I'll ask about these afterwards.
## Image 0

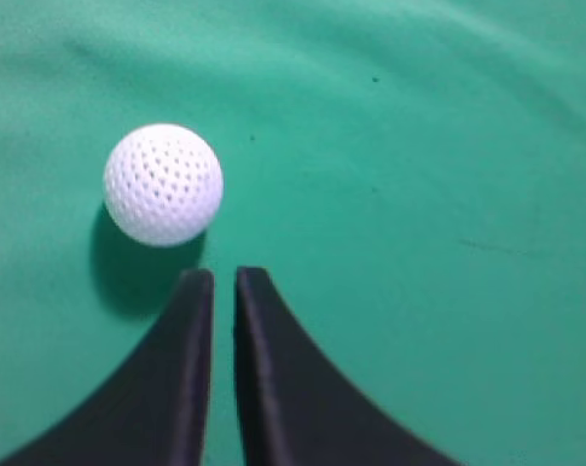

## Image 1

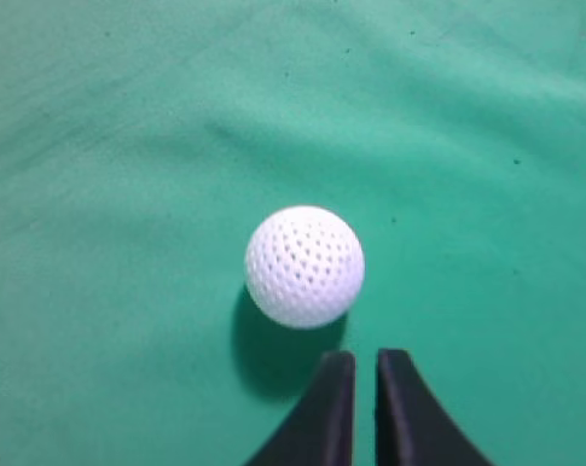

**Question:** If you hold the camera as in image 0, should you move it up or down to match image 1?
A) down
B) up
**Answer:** B)

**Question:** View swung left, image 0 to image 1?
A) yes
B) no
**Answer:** A)

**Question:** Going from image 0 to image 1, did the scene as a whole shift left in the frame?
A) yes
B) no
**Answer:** B)

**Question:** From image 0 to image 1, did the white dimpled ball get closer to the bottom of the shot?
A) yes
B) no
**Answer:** A)

